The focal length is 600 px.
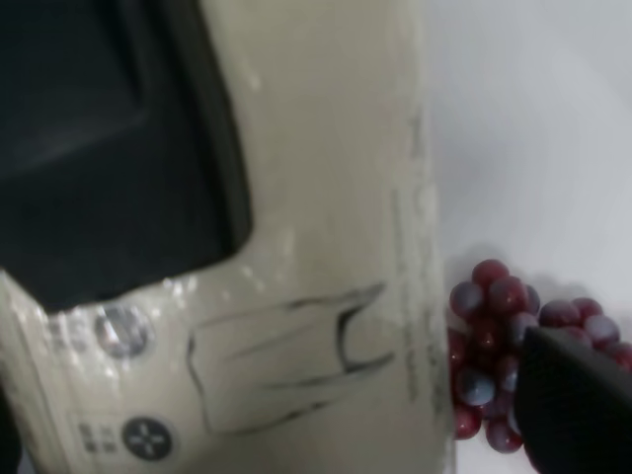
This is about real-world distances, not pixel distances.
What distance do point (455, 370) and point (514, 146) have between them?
13.9 centimetres

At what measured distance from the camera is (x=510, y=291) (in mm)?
298

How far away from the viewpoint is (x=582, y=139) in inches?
13.71

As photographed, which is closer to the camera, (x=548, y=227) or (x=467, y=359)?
(x=467, y=359)

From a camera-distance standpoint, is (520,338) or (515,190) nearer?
(520,338)

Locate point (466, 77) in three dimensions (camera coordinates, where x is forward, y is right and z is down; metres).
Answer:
(0.365, 0.087, -0.103)

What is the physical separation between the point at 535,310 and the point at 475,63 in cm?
15.5

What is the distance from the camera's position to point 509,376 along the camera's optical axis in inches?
11.19

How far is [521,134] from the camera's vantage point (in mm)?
353

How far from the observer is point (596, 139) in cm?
34.7

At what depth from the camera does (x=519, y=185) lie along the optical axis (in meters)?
0.347

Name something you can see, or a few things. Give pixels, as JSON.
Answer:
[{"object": "canister", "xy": [326, 247]}]

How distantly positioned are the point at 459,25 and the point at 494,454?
0.820 feet

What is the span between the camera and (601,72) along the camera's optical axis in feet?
1.169

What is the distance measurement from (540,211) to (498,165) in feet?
0.117

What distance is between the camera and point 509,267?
0.335 m

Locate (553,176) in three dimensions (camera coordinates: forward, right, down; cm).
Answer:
(34.5, 13.1, -4.1)
